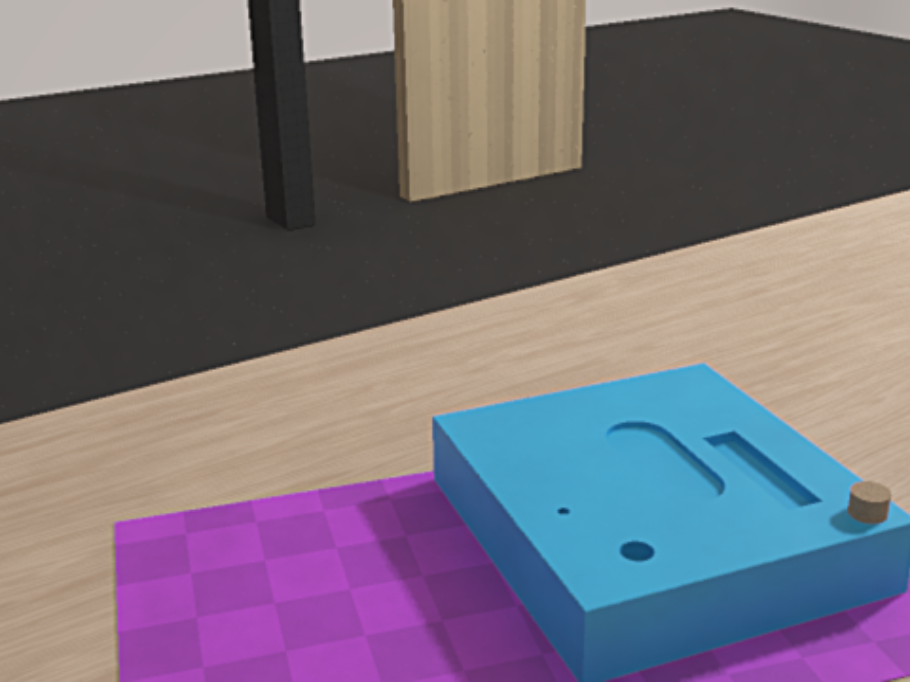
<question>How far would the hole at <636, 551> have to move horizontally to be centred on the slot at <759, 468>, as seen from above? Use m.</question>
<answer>0.11 m.</answer>
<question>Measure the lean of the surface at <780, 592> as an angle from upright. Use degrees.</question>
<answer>0 deg.</answer>
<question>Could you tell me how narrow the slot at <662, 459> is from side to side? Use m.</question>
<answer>0.04 m.</answer>
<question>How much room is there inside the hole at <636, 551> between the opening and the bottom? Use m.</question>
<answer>0.01 m.</answer>
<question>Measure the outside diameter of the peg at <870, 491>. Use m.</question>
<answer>0.02 m.</answer>
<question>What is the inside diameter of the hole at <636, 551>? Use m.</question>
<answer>0.02 m.</answer>
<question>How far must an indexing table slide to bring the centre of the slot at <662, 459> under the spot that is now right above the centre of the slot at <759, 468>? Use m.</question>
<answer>0.05 m.</answer>
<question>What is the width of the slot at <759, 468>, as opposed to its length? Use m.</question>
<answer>0.02 m.</answer>
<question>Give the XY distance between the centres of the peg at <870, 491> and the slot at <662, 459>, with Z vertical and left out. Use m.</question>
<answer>0.11 m.</answer>
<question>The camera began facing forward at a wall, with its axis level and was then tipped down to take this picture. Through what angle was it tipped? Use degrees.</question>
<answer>25 deg.</answer>
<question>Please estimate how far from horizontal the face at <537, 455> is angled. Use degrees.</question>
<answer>0 deg.</answer>
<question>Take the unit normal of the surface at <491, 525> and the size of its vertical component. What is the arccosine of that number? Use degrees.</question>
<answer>90 deg.</answer>
